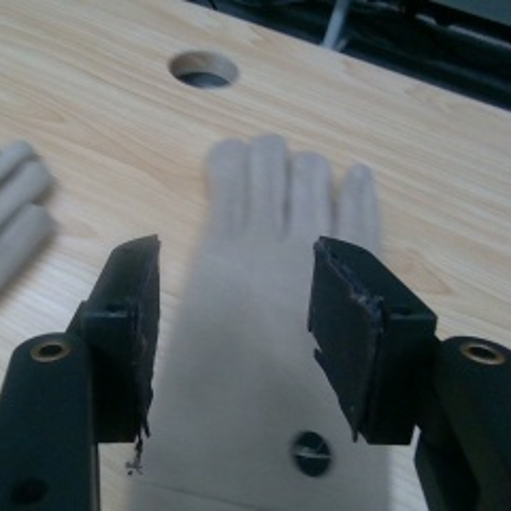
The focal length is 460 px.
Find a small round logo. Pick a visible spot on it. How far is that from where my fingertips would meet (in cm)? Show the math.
Where the fingertips would meet: at (227, 282), depth: about 11.2 cm
Small round logo: at (311, 456), depth: about 15.6 cm
Forward = object depth - fingertip depth = 15.6 - 11.2 = 4.4 cm
Right of the fingertips: about 3.2 cm
Down from the fingertips: about 6.2 cm
Total distance = sqrt(forward^2 + right^2 + down^2) = sqrt(4.4^2 + 3.2^2 + 6.2^2) = 8.2 cm
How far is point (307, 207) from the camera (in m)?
0.222
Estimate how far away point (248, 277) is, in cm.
19.3
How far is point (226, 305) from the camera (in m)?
0.187
